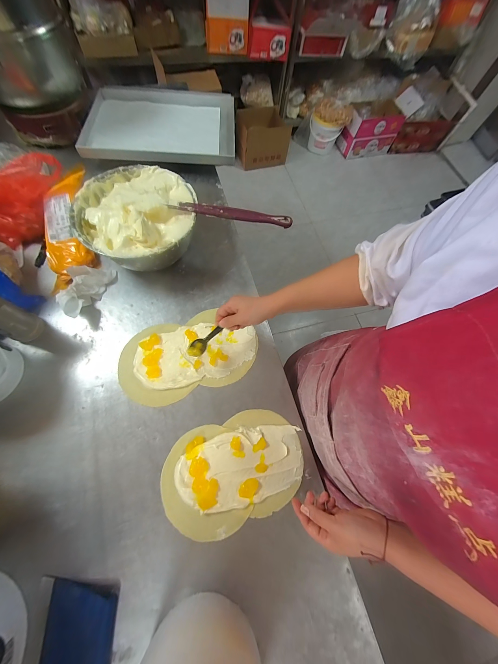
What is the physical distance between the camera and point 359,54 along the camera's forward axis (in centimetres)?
137.1

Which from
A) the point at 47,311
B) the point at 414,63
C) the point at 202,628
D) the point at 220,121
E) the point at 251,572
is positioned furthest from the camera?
the point at 414,63

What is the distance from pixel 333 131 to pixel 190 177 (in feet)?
5.051

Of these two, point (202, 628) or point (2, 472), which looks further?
point (2, 472)

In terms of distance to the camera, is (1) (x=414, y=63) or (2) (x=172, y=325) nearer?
(2) (x=172, y=325)

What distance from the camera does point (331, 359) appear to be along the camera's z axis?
0.425 m

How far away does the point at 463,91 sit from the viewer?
4.804 feet

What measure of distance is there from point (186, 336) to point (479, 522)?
0.483 meters

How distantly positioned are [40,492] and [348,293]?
63.1 cm

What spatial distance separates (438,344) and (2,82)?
993 millimetres

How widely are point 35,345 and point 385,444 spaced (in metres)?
0.658

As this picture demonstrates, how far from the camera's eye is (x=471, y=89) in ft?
4.765

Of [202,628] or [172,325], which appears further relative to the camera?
[172,325]

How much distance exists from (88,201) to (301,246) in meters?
1.287

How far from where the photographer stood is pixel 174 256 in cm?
54.3

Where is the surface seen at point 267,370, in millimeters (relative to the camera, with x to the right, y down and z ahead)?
(42, 86, 520)

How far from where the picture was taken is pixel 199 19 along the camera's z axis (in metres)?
1.166

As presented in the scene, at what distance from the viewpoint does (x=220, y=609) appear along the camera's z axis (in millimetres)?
342

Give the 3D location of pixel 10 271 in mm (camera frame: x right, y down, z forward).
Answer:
(-516, -131, 505)

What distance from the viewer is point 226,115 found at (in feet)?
2.514

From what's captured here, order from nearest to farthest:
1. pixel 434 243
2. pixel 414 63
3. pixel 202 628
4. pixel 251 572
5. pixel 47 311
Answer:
pixel 434 243 < pixel 202 628 < pixel 251 572 < pixel 47 311 < pixel 414 63

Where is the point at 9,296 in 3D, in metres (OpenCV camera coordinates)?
(-0.480, -0.071, 0.467)

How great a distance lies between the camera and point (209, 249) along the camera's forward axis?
61.8 cm
